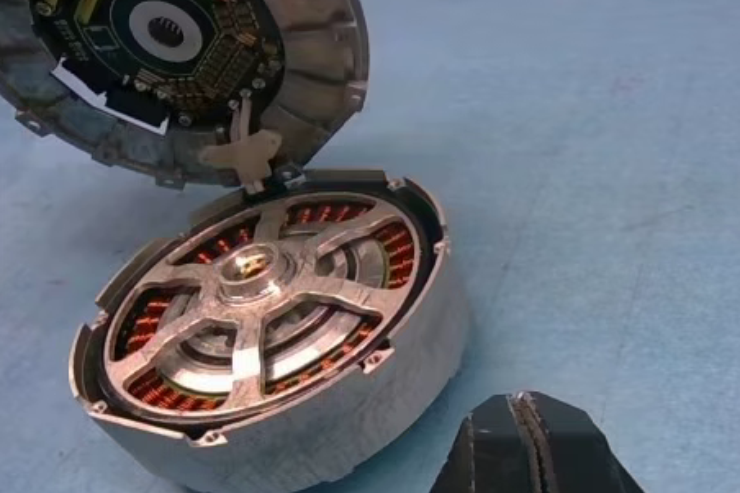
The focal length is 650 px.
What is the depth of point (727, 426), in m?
0.139
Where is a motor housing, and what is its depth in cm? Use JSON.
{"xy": [359, 416], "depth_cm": 13.5}
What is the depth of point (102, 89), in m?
0.173
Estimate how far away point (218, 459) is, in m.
0.132
